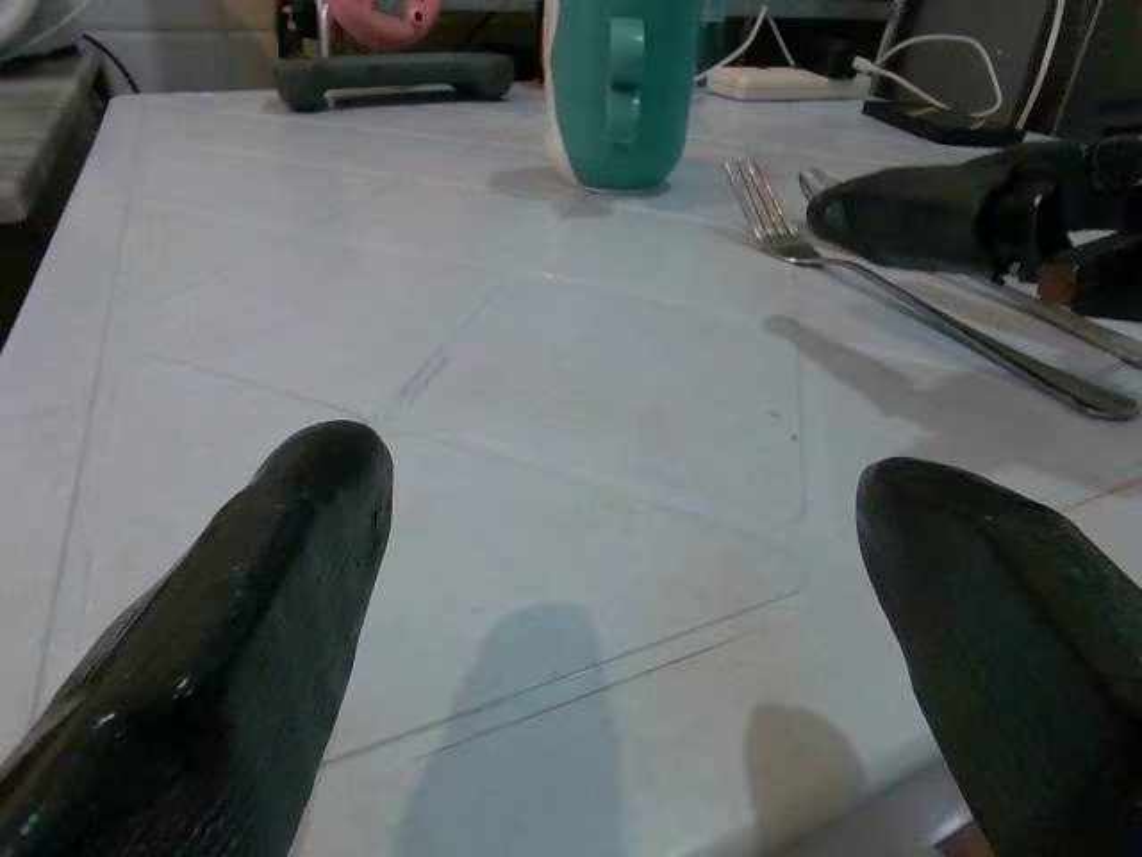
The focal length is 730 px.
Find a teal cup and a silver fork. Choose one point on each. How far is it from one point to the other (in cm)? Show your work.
Teal cup: pixel (620, 54), depth ≈ 32.9 cm
Silver fork: pixel (775, 236), depth ≈ 32.0 cm
Gap across the image ≈ 10.9 cm
Depth gap = 32.9 − 32.0 = 0.9 cm
Distance = √(gap across the image² + depth gap²) = √(10.9² + 0.9²) = 10.9 cm
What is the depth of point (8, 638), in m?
0.126
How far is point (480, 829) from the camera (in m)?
0.102
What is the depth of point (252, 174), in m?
0.407
